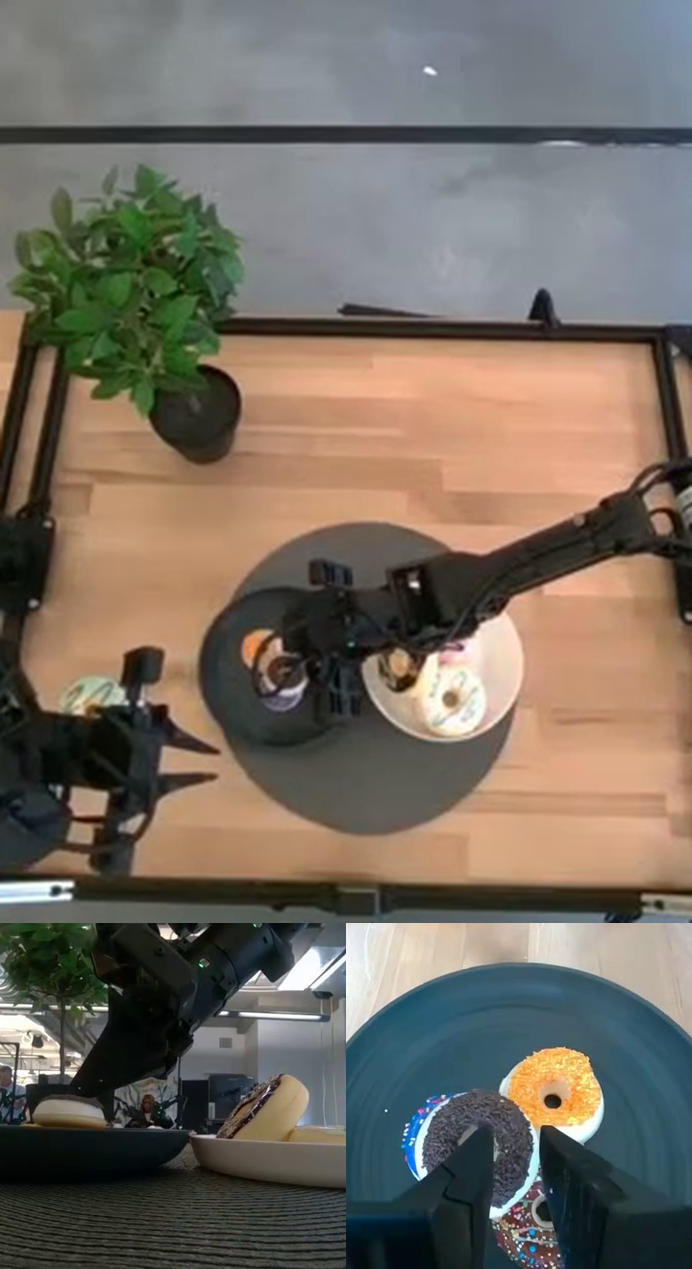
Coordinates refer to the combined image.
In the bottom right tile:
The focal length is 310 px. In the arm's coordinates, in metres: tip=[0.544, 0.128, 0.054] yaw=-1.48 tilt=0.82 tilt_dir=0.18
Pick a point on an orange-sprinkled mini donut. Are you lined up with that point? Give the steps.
Orange-sprinkled mini donut: at (552, 1096)
Going straight down, the gripper lands at: (515, 1156)
Gap right in the picture ≈ 0.019 m
Gap up in the picture ≈ 0.033 m
Picture right, in the arm's axes = (cos(yaw), sin(yaw)) = (cos(-1.48), sin(-1.48)) = (0.091, -0.996)
Picture up, in the arm's axes = (-sin(yaw), cos(yaw)) = (0.996, 0.091)
Move = gap right × picture right + gap up × picture up = 0.019 × (0.091, -0.996) + 0.033 × (0.996, 0.091) = (0.035, -0.016) m
New position = tip + move = (0.544, 0.128) + (0.035, -0.016) = (0.579, 0.112) m
Length of the move = √(0.035² + (-0.016)²) = 0.038 m
Lined up (within 0.02 m)? 0.038 ≥ 0.02, so no
